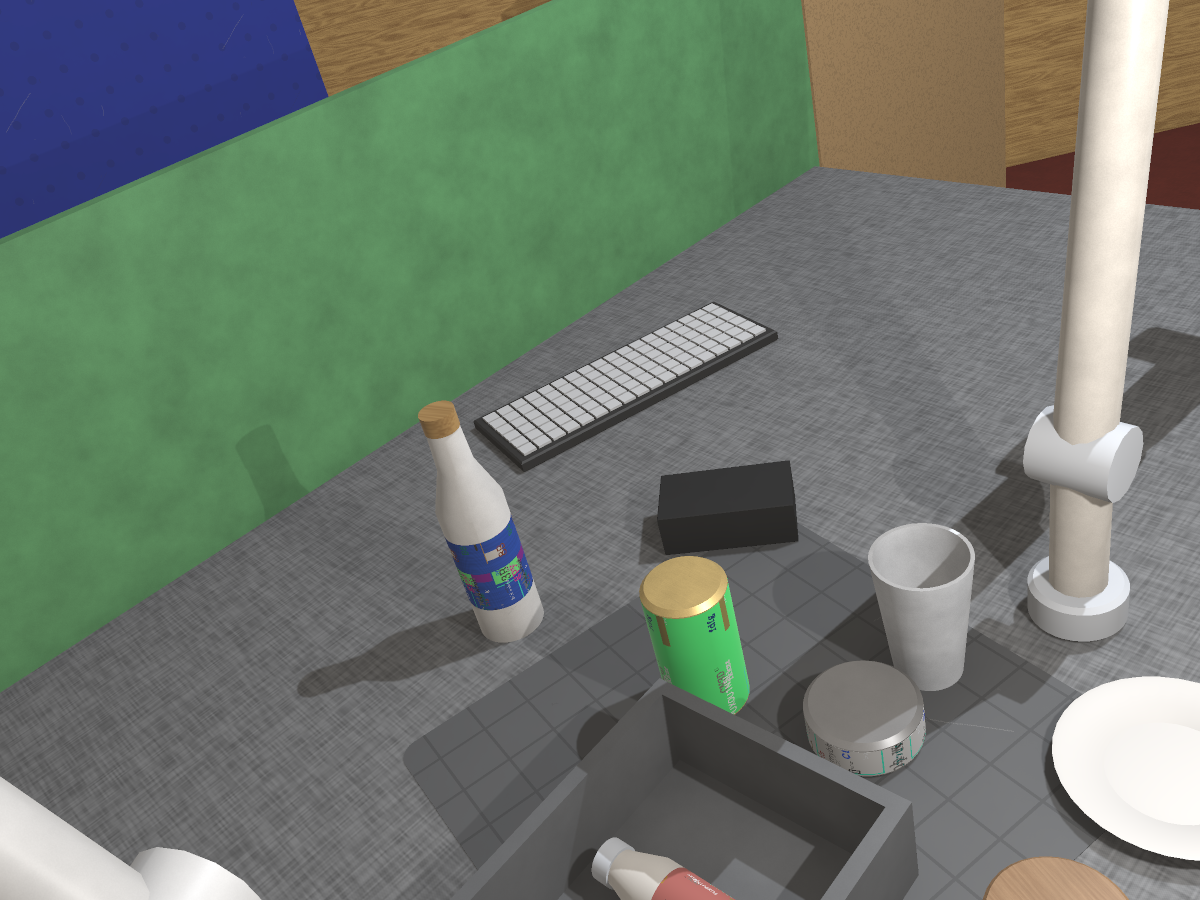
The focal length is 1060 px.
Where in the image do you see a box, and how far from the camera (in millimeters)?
(727, 508), 963 millimeters

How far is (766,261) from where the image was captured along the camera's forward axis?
146.4 cm

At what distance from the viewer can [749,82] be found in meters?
1.551

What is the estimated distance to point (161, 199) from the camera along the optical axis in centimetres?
102.8

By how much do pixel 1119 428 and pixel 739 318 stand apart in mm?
638

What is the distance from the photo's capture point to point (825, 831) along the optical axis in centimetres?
70.7

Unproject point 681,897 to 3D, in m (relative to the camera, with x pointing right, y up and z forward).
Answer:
(0.050, -0.277, 0.654)

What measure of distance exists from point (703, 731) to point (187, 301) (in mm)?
687

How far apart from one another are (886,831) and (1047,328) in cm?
72.8

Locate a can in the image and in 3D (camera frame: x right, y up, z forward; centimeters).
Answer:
(865,717), at (18.8, -18.9, 74.9)

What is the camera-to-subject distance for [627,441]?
1172mm

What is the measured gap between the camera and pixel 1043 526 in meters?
0.917

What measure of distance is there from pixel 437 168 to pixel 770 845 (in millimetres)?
843

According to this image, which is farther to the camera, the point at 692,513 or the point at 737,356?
the point at 737,356

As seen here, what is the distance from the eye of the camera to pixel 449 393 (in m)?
1.333

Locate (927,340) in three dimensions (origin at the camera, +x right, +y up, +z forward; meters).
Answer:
(0.373, 0.125, 1.205)

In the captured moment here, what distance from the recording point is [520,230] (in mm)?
1338

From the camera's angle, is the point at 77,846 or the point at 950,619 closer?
the point at 77,846

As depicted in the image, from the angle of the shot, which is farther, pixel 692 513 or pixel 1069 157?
pixel 1069 157
